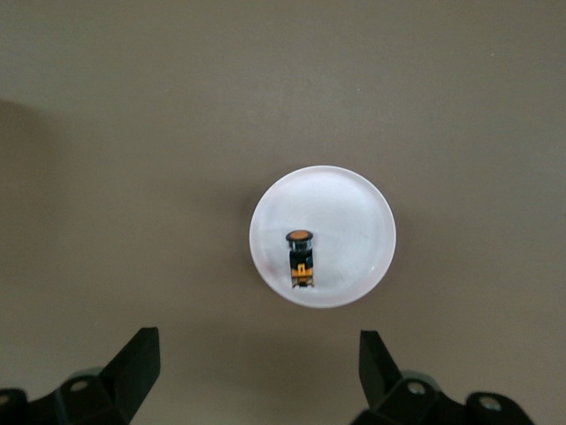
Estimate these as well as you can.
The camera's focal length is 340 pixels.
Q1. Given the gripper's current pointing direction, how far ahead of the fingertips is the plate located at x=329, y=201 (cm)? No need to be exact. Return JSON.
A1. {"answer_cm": 27}

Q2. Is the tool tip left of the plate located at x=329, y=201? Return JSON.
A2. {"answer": true}

